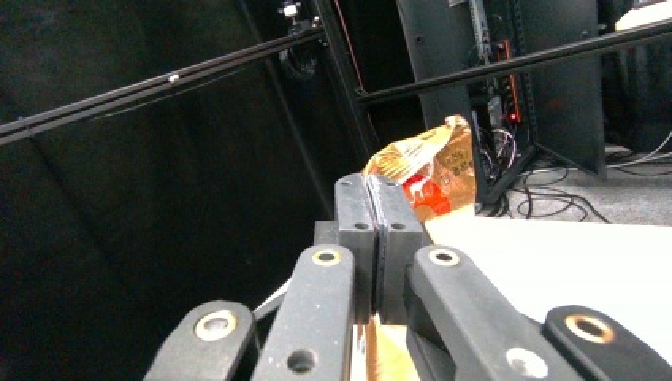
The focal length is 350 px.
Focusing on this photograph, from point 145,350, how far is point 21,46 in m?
0.845

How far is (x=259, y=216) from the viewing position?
1232 millimetres

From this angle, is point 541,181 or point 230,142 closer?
point 230,142

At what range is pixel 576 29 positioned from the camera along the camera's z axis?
124.2cm

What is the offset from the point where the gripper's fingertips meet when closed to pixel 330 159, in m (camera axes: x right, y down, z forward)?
(-0.029, -0.135, 1.334)

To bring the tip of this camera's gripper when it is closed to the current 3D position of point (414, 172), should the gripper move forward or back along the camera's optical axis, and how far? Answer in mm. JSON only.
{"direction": "forward", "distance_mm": 32}

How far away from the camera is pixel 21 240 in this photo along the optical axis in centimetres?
82.2

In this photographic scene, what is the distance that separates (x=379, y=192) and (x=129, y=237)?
105.9 cm

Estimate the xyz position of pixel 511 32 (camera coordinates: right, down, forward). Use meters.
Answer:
(0.862, -0.773, 1.678)

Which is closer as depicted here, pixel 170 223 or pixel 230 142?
pixel 170 223

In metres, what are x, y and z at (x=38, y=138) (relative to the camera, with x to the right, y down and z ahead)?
(-0.725, -0.125, 0.836)

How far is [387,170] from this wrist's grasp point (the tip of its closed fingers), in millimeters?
38

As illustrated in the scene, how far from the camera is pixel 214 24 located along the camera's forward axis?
3.671 feet

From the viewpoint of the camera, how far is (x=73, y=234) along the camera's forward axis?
2.904ft

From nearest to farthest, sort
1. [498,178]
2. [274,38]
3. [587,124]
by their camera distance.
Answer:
[274,38] < [587,124] < [498,178]

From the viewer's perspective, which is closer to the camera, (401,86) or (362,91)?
(401,86)

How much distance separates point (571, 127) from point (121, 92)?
1695 mm

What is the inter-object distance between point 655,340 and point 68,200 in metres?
1.118

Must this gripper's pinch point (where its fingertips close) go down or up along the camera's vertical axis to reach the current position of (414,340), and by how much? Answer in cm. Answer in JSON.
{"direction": "down", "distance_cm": 2.6}

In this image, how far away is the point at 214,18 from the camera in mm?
1119

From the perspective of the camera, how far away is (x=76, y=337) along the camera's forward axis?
88.7 centimetres

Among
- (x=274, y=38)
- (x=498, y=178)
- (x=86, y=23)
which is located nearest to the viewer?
(x=86, y=23)

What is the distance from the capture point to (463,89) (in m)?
1.446

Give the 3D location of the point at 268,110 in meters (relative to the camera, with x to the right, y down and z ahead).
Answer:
(-0.243, -0.291, 1.254)

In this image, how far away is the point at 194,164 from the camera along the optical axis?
3.546 ft

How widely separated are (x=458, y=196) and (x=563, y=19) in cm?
154.4

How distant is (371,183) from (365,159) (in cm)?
139.4
